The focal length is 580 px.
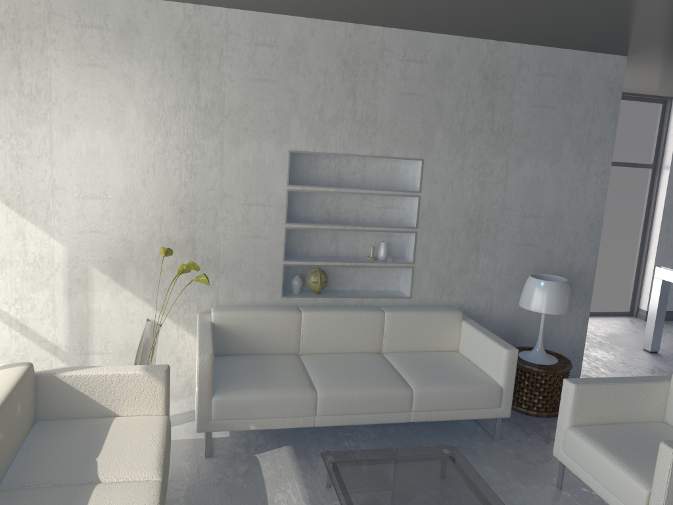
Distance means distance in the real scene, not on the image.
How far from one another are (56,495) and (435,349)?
2557 millimetres

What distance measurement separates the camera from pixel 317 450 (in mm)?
3332

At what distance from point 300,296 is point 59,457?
1.90 metres

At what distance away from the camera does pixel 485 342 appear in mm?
3722

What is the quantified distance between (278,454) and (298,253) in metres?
1.43

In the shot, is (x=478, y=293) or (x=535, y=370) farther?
(x=478, y=293)

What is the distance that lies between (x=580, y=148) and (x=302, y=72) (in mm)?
2115

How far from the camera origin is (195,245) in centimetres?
376

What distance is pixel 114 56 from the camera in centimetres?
345

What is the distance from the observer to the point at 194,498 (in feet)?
9.22

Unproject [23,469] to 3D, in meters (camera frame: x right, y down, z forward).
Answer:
(-1.24, 0.86, 2.30)

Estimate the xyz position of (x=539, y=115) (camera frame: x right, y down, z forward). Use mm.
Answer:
(1442, -975, 4145)

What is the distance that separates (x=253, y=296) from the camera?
391 cm

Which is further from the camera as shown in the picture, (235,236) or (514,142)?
(514,142)

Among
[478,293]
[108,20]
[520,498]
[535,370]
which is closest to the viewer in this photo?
[520,498]

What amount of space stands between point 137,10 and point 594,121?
320 cm

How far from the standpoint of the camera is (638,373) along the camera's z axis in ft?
16.2

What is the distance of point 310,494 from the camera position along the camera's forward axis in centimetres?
291

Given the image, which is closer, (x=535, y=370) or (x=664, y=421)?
(x=664, y=421)

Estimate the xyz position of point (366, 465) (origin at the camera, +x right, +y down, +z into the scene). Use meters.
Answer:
(0.15, 1.04, 2.85)

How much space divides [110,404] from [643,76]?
16.2 ft

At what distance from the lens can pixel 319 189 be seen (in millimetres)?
3880

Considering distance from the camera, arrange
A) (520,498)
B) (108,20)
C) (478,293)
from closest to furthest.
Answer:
(520,498), (108,20), (478,293)
